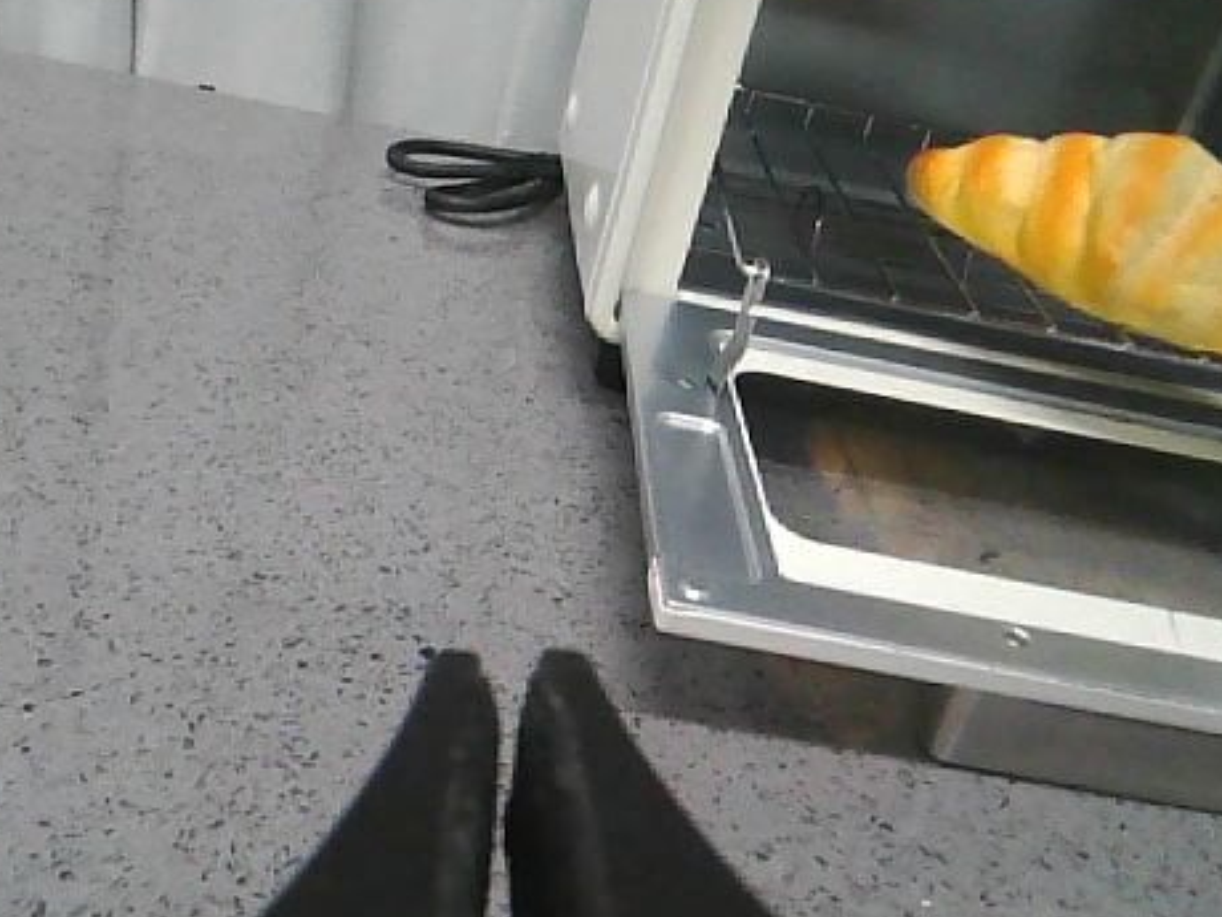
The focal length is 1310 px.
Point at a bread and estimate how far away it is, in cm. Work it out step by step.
Location: (1151, 243)
Edges: (1119, 325), (1182, 136)
Size in pixels = √((1182 - 1119)² + (325 - 136)²) = 199 px
True size ≈ 5.9 cm
Depth = focal length × true size / size in pixels = 1310 × 5.9 / 199 = 38.8 cm
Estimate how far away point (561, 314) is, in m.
0.506
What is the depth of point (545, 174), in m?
0.616
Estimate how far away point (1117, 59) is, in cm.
59.0
